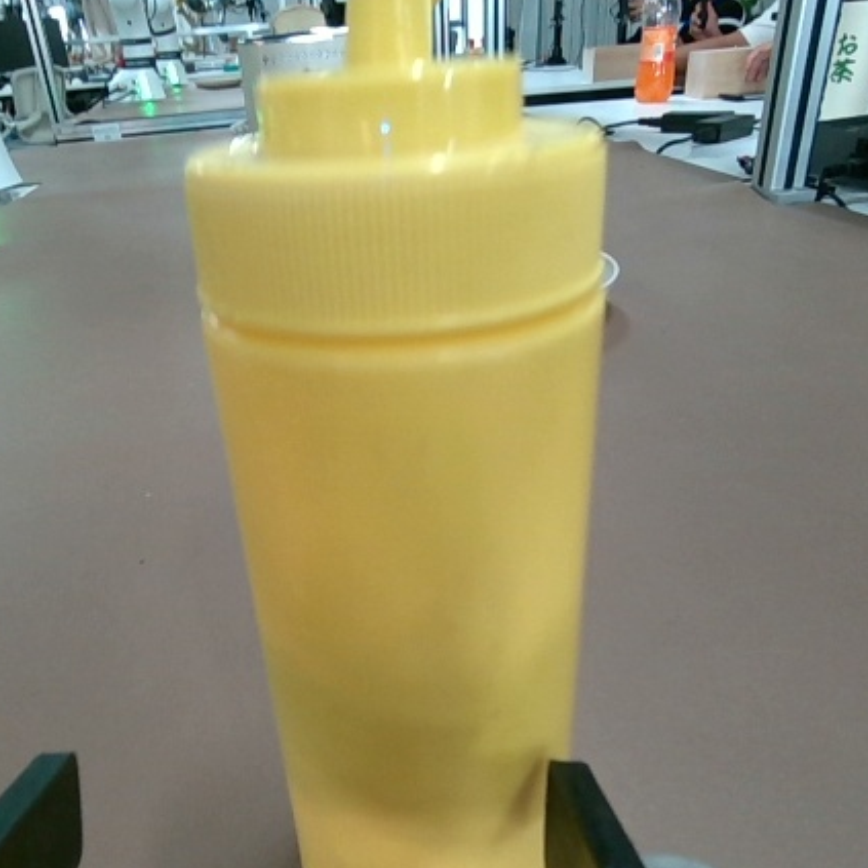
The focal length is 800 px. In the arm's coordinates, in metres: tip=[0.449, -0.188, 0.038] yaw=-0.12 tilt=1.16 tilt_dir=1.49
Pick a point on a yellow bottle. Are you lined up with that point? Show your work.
Yellow bottle: pixel (397, 245)
Where the gripper would land if it went straight down: (320, 778)
Offset right in the image ≈ 0.023 m
Offset up in the image ≈ -0.018 m (measured in the arm's xy plane; from this camera angle, the point appears above the landing spot)
Image right, in the arm's axes = (cos(yaw), sin(yaw)) = (cos(-0.12), sin(-0.12)) = (0.993, -0.120)
Image up, in the arm's axes = (-sin(yaw), cos(yaw)) = (0.120, 0.993)
Move = offset right × image right + offset up × image up = 0.023 × (0.993, -0.120) + (-0.018) × (0.120, 0.993) = (0.021, -0.021) m
Goal = tip + move = (0.449, -0.188) + (0.021, -0.021) = (0.470, -0.209) m
Distance to move = √(0.021² + (-0.021)²) = 0.030 m
Lined up (within 0.02 m)? 0.030 ≥ 0.02, so no
